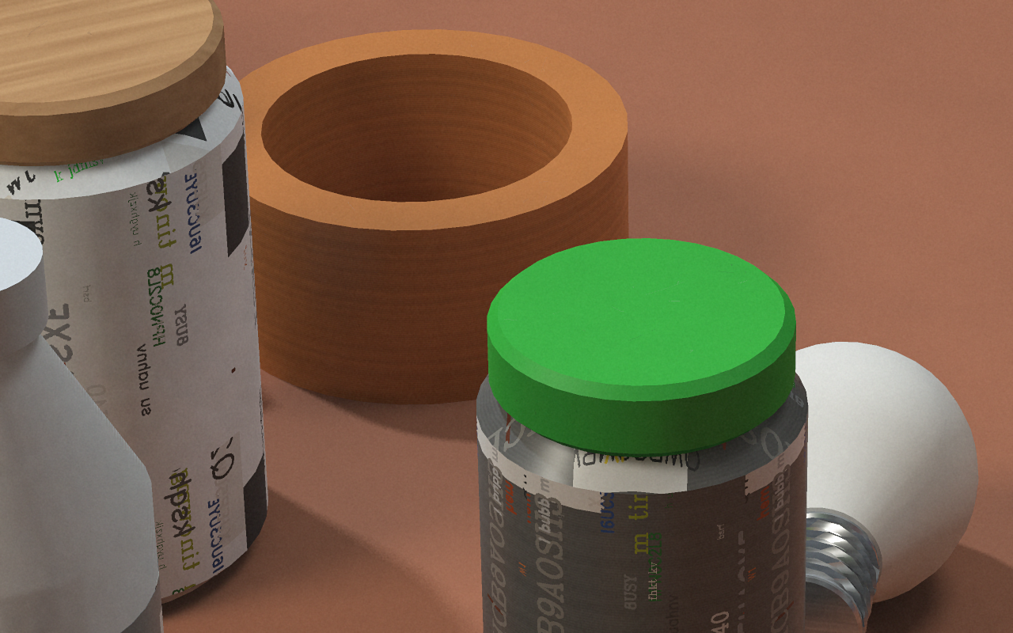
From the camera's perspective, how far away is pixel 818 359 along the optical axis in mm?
918

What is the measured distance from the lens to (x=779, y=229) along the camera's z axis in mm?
1082

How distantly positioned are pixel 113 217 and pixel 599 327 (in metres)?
0.16

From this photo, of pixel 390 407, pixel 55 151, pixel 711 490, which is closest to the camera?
pixel 711 490

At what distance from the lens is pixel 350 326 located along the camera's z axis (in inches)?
39.57

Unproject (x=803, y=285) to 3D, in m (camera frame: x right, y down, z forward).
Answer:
(0.074, -0.008, 1.057)

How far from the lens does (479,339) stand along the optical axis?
100.7 centimetres

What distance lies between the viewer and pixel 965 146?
3.665ft

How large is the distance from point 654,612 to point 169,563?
0.638ft

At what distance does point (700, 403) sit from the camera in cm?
74.8

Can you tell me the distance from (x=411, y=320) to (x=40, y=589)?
0.27 metres

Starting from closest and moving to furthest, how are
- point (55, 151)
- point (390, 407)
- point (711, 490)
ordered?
point (711, 490), point (55, 151), point (390, 407)

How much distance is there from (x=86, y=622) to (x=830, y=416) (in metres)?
0.21

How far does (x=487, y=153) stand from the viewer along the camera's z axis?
1.08 metres

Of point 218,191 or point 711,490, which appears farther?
point 218,191

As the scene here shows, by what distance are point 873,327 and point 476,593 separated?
5.82 inches

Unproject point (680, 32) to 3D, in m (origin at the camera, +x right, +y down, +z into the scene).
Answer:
(0.048, -0.079, 1.177)

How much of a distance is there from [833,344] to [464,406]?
0.12m

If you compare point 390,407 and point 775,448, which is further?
point 390,407

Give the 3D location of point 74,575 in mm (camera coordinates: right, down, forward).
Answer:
(-76, 46, 745)

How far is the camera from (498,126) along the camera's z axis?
1.07 m

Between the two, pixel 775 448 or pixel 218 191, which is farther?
pixel 218 191

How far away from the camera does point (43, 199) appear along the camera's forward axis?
0.88 m
